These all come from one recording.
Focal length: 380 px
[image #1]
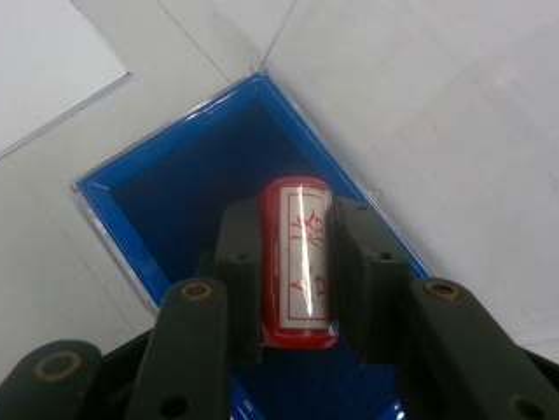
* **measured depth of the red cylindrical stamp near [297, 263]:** 9.4 centimeters.
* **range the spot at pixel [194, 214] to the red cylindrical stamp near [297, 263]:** 5.4 centimeters.
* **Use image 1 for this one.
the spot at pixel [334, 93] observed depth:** 17.1 centimeters.
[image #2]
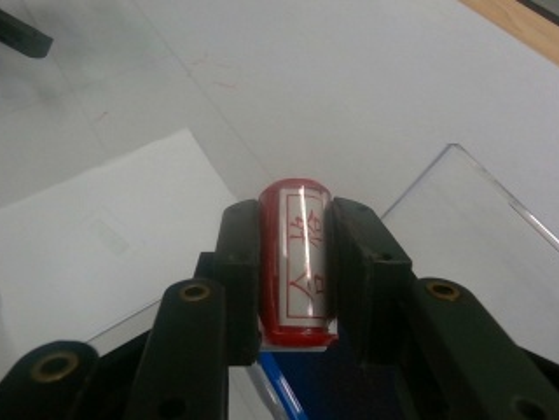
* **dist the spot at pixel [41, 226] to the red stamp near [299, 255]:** 20.9 centimeters.
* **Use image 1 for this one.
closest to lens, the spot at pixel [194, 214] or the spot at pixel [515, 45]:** The spot at pixel [194, 214].
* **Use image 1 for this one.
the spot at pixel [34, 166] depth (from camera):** 14.4 centimeters.
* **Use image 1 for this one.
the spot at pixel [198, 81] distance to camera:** 16.4 centimeters.
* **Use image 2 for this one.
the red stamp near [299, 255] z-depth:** 9.5 centimeters.
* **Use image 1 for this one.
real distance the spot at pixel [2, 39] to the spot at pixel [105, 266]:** 10.9 centimeters.
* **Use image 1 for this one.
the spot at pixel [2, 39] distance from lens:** 15.5 centimeters.
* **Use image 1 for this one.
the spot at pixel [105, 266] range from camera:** 13.9 centimeters.
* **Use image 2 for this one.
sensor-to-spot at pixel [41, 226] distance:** 23.4 centimeters.
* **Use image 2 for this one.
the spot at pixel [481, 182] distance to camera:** 28.5 centimeters.
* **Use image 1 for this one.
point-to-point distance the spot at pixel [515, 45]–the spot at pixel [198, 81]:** 15.7 centimeters.
